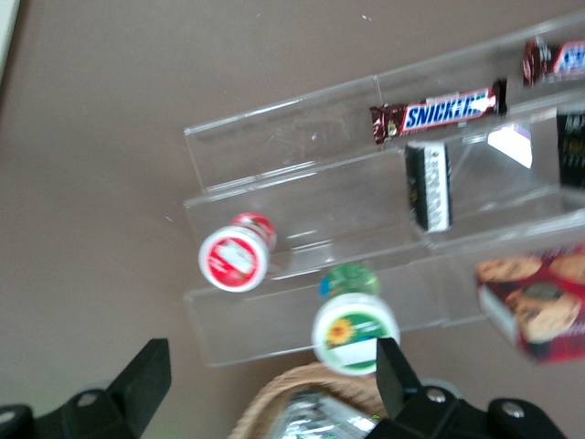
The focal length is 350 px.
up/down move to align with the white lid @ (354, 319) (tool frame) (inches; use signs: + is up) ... -0.9
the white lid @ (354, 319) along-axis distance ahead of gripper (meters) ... 0.076
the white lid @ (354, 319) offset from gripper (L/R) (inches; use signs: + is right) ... +1.9
